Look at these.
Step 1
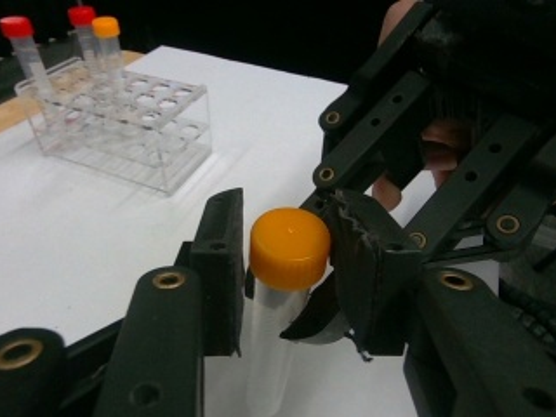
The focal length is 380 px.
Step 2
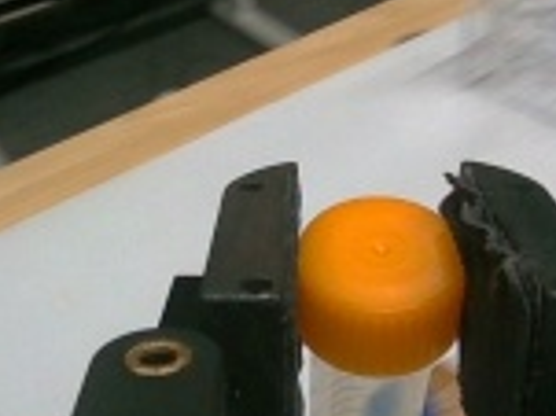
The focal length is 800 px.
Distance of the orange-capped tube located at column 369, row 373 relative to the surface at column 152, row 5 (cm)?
roughly 227.3 centimetres
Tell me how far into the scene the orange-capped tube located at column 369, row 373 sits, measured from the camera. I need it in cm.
roughly 9.1 centimetres
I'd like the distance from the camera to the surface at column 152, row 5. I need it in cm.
roughly 225.8 centimetres
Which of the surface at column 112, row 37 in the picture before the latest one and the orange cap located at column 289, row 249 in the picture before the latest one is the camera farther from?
the surface at column 112, row 37 in the picture before the latest one
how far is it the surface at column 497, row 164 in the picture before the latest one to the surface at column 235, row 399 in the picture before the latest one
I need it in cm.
roughly 18.0 centimetres
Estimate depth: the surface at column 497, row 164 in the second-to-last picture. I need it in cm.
roughly 10.9 centimetres
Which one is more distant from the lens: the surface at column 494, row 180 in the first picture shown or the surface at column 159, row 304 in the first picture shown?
the surface at column 494, row 180 in the first picture shown
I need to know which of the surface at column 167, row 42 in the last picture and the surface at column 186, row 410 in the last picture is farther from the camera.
the surface at column 167, row 42 in the last picture
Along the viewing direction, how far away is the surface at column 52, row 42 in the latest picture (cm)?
roughly 213.5 centimetres
